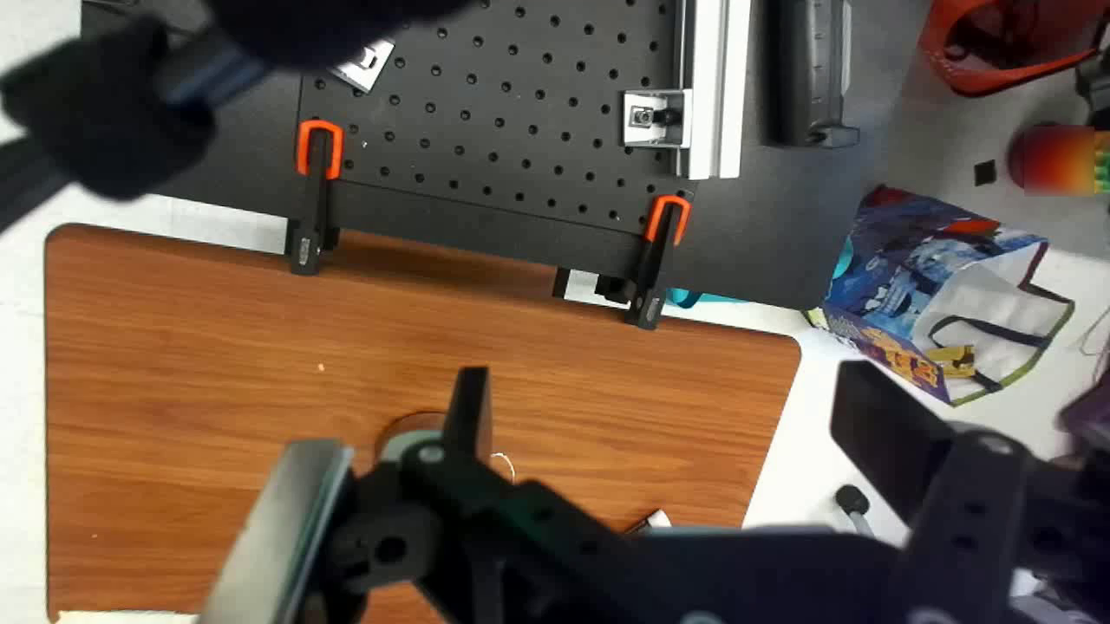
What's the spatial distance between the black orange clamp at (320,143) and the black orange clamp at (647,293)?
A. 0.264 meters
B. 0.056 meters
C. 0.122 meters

A

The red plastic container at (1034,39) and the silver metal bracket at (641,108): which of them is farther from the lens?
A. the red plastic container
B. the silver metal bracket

A

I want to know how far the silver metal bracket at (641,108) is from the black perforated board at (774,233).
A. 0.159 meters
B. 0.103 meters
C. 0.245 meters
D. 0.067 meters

A

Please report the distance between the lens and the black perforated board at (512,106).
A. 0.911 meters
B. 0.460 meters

B

